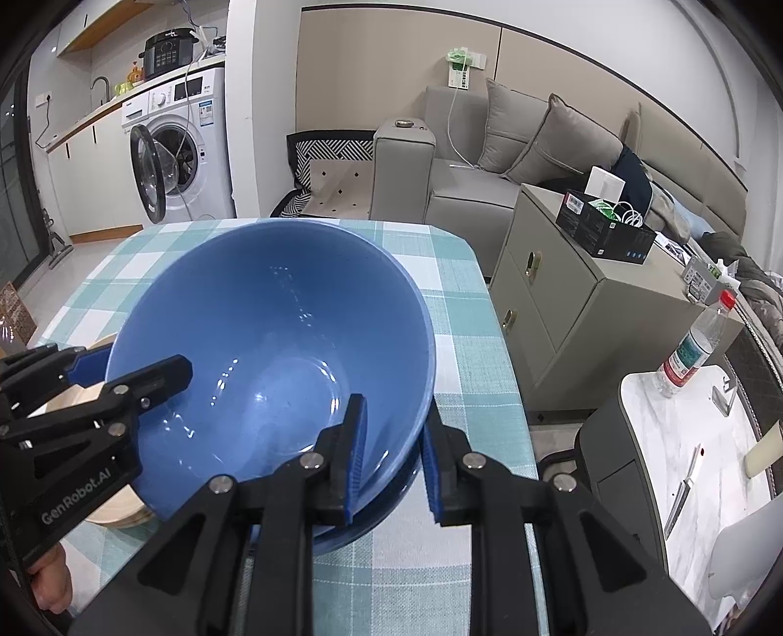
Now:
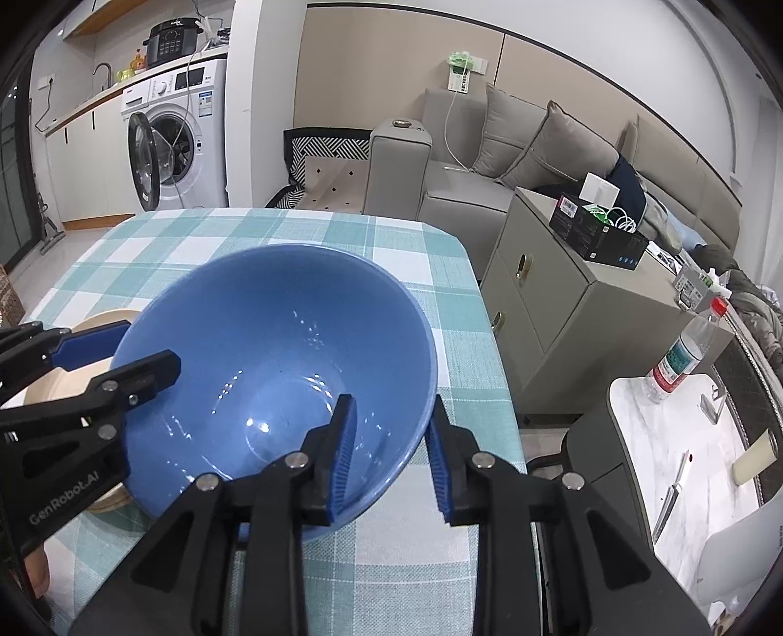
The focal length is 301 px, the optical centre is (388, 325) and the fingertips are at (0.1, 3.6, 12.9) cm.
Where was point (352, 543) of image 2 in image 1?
[370, 548]
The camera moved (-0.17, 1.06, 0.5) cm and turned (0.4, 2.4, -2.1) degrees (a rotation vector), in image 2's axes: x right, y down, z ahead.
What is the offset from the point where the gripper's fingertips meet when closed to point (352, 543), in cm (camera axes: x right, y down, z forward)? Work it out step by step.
In image 1: (370, 548)
Lens distortion: too large to triangulate
Estimated depth ~ 15.6 cm
Right of the camera ~ -2.3 cm
Down from the camera ~ 14.1 cm
From the fingertips = (right, down, depth) - fingertips = (-2.3, 14.1, 15.6) - (0.1, 3.6, 12.9) = (-2.4, 10.5, 2.7) cm
Would closing now pinch that exact spot? no
